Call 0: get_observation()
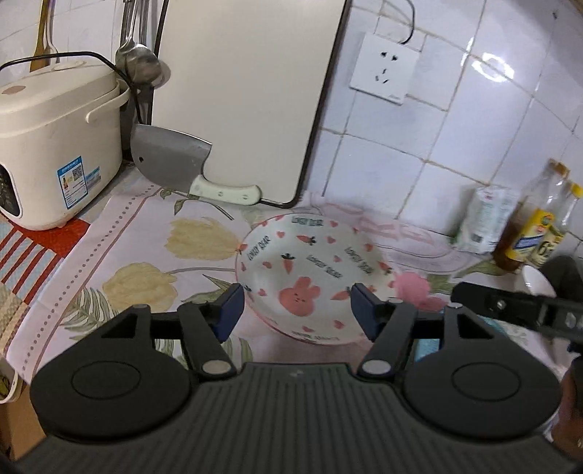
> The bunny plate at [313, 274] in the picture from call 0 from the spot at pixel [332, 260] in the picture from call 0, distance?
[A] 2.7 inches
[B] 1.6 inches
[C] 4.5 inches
B
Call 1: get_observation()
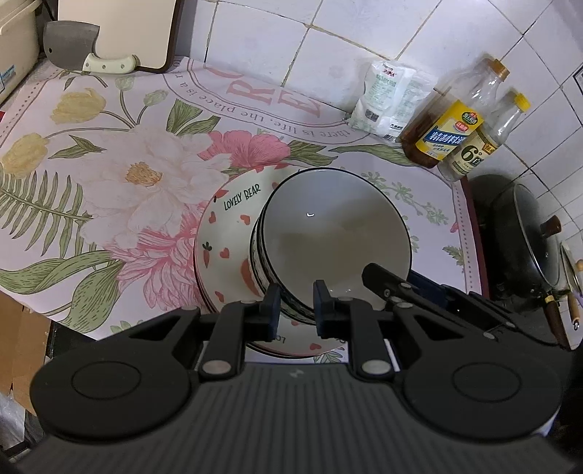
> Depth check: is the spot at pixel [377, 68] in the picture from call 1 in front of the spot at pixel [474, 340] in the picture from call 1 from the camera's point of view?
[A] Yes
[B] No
B
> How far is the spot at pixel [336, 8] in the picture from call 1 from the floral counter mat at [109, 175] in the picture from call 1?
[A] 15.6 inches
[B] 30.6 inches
A
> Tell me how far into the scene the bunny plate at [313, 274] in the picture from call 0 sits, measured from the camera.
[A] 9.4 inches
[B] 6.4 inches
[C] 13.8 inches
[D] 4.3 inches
C
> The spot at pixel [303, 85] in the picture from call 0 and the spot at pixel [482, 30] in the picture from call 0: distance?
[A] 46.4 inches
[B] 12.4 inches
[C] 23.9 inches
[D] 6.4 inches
B
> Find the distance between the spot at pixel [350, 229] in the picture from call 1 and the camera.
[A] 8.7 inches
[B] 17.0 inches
A
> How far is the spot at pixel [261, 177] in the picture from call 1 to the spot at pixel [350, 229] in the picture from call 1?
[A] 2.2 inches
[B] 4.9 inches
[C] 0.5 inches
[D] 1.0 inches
B
